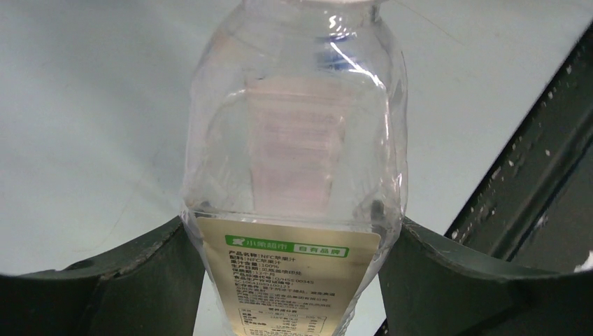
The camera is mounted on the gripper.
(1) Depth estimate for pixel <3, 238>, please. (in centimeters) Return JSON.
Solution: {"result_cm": 34.9}
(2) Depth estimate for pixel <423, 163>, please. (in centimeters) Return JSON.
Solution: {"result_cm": 32.1}
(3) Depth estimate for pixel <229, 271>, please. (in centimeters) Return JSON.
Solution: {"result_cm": 10.4}
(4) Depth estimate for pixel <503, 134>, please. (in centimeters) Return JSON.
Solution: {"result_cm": 31.7}
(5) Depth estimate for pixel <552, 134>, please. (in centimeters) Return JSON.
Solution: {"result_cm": 31.1}
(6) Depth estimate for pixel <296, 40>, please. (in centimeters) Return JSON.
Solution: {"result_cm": 32.9}
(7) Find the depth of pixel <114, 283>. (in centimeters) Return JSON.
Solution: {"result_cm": 6.3}
